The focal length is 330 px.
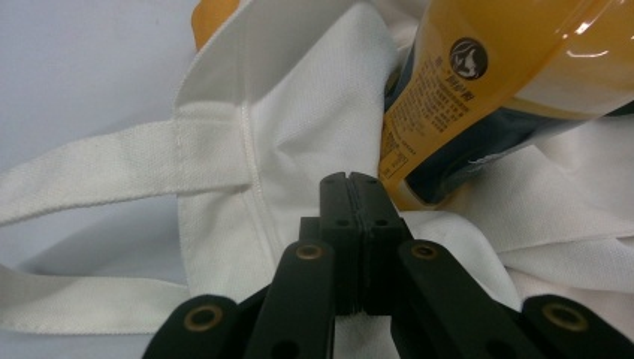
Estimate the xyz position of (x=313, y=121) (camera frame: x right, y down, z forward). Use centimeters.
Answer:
(-0.1, -1.9, 10.8)

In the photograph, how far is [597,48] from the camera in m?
0.07

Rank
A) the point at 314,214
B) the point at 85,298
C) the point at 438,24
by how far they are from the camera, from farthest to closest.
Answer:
the point at 85,298
the point at 314,214
the point at 438,24

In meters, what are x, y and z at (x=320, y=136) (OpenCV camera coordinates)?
(0.001, -0.015, 0.113)

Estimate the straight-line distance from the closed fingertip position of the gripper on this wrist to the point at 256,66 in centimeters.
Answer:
6.0

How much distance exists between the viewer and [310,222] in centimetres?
9.0

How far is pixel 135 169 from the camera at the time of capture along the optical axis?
9.2cm

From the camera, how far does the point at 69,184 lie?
8.6 cm

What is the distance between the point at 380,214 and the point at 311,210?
3.3cm

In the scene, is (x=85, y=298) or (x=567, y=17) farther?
(x=85, y=298)

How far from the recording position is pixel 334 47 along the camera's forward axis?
111 mm

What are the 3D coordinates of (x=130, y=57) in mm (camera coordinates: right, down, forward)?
(-111, -73, 191)

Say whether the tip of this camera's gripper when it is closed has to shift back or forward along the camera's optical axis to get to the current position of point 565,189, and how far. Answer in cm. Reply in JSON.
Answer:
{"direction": "forward", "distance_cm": 2.3}

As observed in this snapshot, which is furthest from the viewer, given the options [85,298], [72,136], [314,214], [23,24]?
[23,24]

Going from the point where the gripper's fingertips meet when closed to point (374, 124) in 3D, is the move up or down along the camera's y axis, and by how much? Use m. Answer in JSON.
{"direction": "up", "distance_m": 0.026}

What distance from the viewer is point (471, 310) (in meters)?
0.06

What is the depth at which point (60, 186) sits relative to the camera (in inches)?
3.36

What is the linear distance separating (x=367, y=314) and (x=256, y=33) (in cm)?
9.7

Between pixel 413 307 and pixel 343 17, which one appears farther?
pixel 343 17

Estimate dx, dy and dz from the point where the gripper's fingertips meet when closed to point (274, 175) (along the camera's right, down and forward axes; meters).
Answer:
(-0.025, -0.009, 0.001)

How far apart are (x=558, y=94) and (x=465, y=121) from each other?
0.075 feet

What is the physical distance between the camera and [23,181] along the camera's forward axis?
3.32 inches

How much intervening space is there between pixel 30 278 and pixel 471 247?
15.9 cm

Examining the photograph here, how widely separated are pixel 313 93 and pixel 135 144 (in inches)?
2.24

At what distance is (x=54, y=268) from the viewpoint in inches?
5.68

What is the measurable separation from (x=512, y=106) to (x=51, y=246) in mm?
189

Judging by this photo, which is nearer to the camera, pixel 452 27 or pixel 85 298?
pixel 452 27
